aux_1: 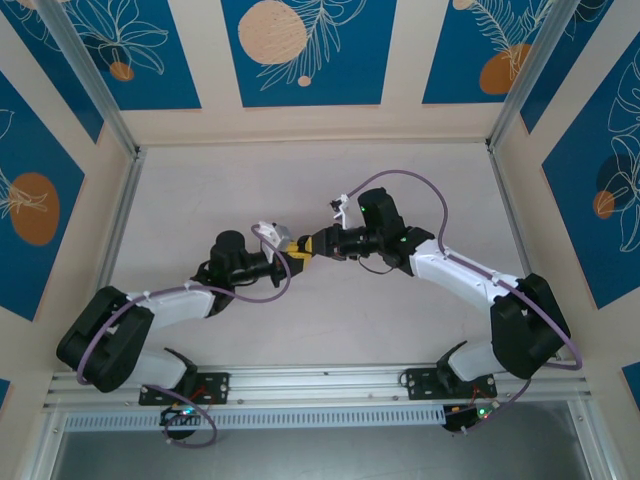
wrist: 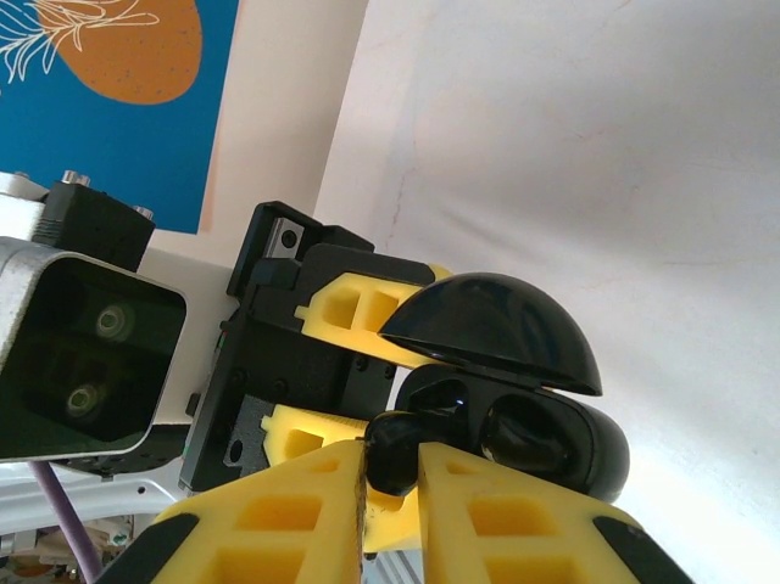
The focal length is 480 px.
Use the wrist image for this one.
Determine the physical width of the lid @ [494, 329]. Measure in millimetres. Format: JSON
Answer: {"value_mm": 17}
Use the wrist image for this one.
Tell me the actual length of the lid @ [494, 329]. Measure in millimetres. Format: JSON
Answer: {"value_mm": 36}
